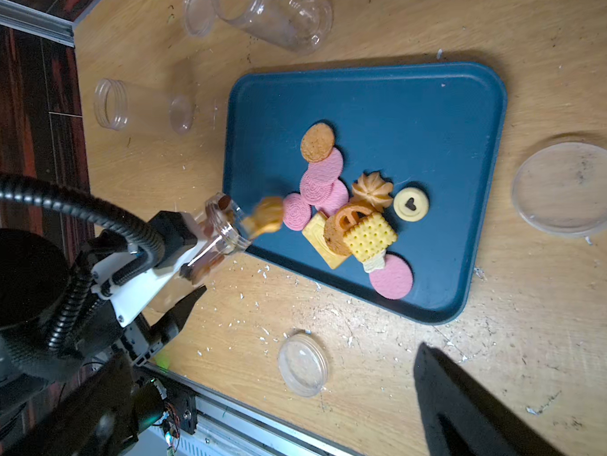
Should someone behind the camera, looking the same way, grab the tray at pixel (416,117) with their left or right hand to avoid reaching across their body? right
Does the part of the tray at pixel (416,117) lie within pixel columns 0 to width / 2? no
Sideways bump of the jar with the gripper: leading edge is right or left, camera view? left
